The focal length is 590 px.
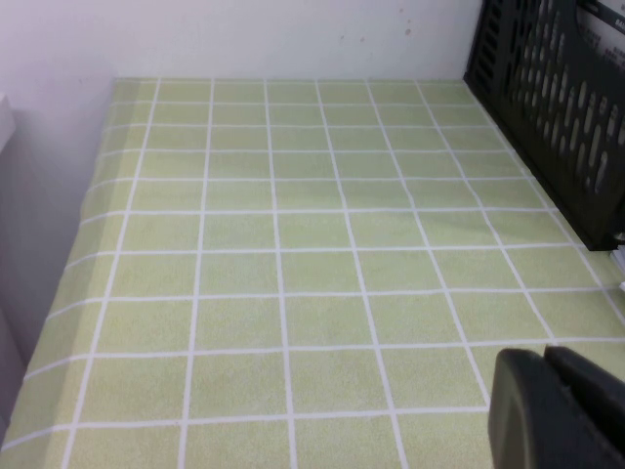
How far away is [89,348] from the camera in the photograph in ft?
1.001

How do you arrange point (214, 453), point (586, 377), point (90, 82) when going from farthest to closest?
1. point (90, 82)
2. point (214, 453)
3. point (586, 377)

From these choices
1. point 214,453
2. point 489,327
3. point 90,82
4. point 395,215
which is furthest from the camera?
point 90,82

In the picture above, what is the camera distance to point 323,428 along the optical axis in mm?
278

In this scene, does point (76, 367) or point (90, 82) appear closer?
point (76, 367)

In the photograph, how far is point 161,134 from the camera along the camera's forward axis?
0.482 metres

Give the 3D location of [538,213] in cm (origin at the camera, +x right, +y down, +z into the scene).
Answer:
(16.1, -2.0, 42.9)

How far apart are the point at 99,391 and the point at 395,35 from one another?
429 mm

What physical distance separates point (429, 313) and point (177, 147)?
24.4 centimetres

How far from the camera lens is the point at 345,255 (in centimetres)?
37.8

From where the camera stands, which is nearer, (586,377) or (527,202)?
(586,377)

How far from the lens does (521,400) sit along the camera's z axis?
0.095 metres

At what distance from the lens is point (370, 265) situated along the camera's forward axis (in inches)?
14.63

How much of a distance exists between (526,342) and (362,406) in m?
0.106

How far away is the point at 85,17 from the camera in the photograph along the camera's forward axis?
1.714 feet

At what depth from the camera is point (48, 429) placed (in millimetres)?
270

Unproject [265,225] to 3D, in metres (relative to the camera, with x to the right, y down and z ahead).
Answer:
(-0.033, -0.010, 0.397)

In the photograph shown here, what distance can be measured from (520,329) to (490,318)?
0.017m

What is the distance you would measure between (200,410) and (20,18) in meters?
0.409

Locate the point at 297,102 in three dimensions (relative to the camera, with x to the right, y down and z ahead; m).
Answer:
(-0.015, -0.127, 0.544)

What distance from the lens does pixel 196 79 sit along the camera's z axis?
1.855ft

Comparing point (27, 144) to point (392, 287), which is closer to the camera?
point (392, 287)

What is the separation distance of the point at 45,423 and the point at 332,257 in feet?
0.602
